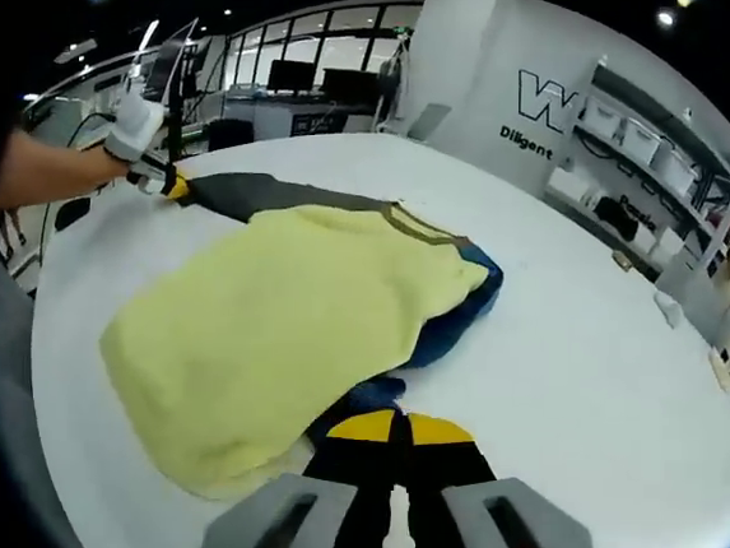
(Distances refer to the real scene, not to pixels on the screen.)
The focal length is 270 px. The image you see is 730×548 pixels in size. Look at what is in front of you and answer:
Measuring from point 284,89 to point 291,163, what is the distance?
8.458 feet

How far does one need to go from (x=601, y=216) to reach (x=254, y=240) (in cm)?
204.8

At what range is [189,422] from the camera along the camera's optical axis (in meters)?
0.10

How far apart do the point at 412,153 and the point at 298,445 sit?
2.743 ft

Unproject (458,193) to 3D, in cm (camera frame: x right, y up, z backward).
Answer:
(20.2, 18.2, -55.3)

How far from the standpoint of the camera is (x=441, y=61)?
178.3cm

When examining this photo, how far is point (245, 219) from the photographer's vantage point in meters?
0.32

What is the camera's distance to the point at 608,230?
127.2 centimetres

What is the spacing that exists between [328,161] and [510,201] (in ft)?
1.55

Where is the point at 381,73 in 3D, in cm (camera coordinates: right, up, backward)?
(10.1, 191.6, -203.8)

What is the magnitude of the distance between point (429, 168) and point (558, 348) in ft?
1.87

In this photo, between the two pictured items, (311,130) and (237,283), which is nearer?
(237,283)

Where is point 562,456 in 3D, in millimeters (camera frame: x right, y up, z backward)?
(156, -147, -135)

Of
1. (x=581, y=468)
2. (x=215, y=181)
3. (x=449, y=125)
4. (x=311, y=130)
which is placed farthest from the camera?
(x=449, y=125)

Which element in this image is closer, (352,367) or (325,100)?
(352,367)

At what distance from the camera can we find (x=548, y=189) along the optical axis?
1.48 metres

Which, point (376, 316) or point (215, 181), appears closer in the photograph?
point (376, 316)

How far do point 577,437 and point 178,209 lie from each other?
0.55 metres

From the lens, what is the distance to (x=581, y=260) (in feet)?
1.48

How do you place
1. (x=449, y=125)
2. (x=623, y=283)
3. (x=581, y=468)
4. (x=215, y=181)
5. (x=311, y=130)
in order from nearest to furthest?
1. (x=581, y=468)
2. (x=215, y=181)
3. (x=623, y=283)
4. (x=311, y=130)
5. (x=449, y=125)

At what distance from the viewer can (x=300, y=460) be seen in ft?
0.42

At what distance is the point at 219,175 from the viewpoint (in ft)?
1.24

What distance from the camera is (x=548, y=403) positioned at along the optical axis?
0.581 ft
